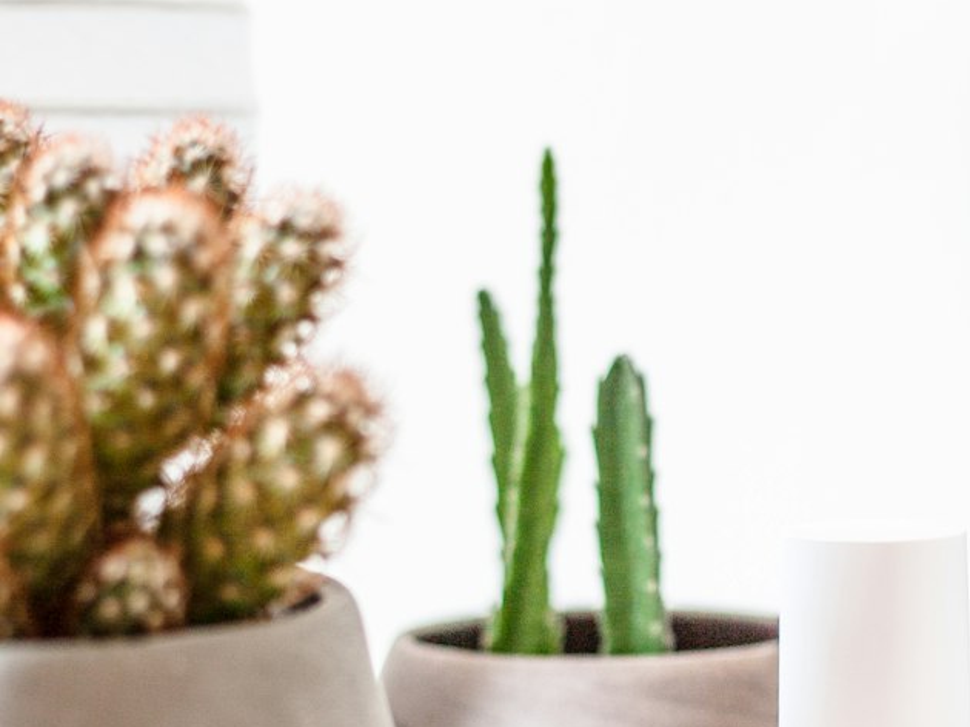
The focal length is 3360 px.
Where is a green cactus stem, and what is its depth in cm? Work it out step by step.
Position in the image: (535, 472)
Endpoints: (521, 652), (548, 153)
Apparent size = √((548 − 521)² + (652 − 153)²) = 500 px
True size ≈ 10.2 cm
Depth = focal length × true size / apparent size = 3360 × 10.2 / 500 = 68.5 cm
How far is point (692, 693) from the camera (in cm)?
66.2
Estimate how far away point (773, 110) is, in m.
0.789
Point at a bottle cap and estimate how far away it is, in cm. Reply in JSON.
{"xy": [875, 643], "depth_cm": 57.5}
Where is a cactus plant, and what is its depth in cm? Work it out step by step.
Position in the image: (542, 476)
Endpoints: (542, 157), (602, 647)
Apparent size = √((602 − 542)² + (647 − 157)²) = 494 px
True size ≈ 10.1 cm
Depth = focal length × true size / apparent size = 3360 × 10.1 / 494 = 68.7 cm
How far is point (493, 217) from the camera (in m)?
0.803
